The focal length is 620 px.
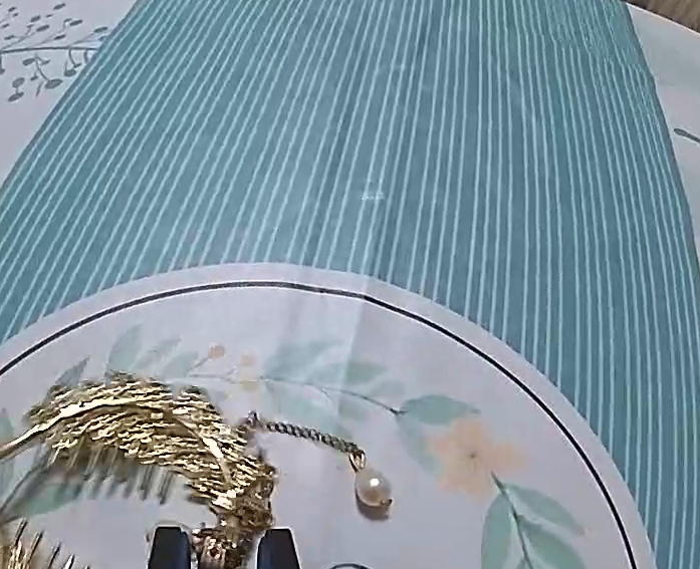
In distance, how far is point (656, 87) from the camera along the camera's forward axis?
0.831 ft

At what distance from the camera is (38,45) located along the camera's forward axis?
0.735 feet

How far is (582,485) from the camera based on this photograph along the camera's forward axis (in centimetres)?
14.4

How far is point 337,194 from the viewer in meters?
0.19

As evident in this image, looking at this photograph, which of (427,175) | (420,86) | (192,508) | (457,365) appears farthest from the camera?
(420,86)

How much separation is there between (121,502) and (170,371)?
3.5 cm

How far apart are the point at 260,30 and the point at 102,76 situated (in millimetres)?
65

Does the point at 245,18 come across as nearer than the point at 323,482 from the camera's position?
No

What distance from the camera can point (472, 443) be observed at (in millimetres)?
146

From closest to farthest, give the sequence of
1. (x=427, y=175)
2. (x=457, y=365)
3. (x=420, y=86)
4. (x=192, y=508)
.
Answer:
(x=192, y=508), (x=457, y=365), (x=427, y=175), (x=420, y=86)

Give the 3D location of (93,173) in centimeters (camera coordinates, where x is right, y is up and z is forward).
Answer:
(-7.9, 3.8, 18.3)

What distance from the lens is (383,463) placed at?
0.14 metres

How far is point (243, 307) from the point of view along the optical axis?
0.16m

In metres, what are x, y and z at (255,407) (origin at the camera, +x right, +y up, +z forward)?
(-0.022, -0.029, 0.144)

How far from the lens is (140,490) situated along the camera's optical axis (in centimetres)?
12.9

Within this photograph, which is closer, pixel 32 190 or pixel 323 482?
pixel 323 482

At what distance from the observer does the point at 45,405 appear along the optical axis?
13.7 cm

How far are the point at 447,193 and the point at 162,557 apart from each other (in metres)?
0.14

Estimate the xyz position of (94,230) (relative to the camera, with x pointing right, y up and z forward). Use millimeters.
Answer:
(-73, 18, 170)

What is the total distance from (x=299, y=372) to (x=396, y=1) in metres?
0.19

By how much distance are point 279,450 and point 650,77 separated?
0.24m

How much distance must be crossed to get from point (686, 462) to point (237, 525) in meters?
0.12

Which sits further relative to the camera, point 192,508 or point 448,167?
point 448,167
